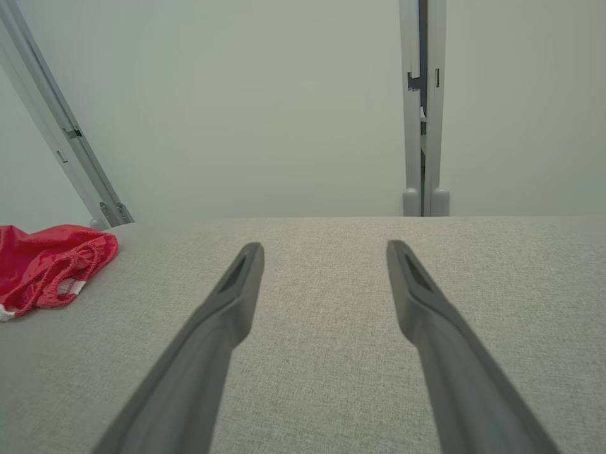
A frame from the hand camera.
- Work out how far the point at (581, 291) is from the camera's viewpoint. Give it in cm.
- 25.9 centimeters
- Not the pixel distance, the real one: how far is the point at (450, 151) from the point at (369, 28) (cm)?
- 31.4 centimeters
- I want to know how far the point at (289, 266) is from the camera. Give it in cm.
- 36.9 centimeters
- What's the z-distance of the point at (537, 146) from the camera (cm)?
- 62.0 centimeters
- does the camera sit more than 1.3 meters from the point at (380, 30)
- no
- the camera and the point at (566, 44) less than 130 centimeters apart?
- yes
